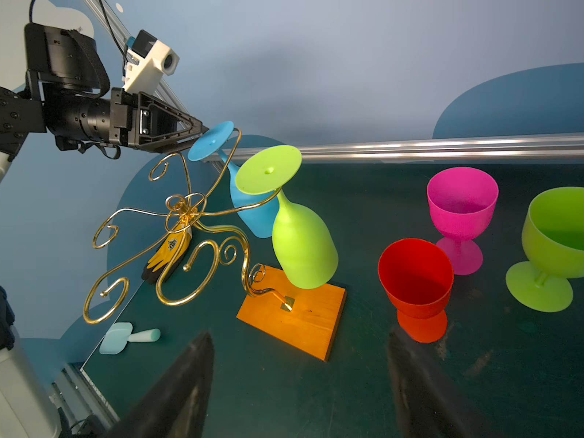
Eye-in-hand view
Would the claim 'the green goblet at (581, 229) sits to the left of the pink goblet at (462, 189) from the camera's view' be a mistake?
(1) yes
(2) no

1

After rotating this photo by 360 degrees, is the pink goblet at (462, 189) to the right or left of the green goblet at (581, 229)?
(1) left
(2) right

1

